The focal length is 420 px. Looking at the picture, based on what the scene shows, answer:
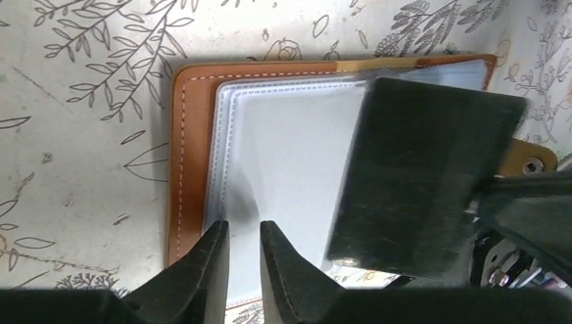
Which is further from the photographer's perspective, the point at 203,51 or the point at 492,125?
the point at 492,125

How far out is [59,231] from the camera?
12.1cm

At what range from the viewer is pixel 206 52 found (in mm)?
126

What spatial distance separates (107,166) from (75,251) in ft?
0.098

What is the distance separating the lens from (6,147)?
104mm

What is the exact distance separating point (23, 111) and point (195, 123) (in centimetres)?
4.7

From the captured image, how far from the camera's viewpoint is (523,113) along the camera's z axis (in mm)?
155

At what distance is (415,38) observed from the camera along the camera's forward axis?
17.7 centimetres

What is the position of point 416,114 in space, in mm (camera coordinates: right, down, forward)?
(47, -17, 158)

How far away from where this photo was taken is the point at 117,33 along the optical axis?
109mm

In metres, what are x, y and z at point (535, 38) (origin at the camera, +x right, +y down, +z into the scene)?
(0.129, -0.064, 0.231)

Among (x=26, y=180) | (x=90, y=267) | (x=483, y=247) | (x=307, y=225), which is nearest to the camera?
(x=26, y=180)

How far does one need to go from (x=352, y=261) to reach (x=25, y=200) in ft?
0.436

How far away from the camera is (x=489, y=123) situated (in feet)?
0.514

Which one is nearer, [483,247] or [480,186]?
[480,186]

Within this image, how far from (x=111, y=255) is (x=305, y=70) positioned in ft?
0.292

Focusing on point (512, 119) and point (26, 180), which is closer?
point (26, 180)

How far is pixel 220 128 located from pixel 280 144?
2.5 cm

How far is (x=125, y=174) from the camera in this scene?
12.6 centimetres

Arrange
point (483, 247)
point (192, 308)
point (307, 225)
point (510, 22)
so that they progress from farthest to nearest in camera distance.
point (483, 247) → point (510, 22) → point (307, 225) → point (192, 308)

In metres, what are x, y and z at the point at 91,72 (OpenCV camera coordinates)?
(-0.052, -0.024, 0.109)

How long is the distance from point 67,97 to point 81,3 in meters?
0.024

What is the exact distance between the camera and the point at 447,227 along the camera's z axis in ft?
0.578
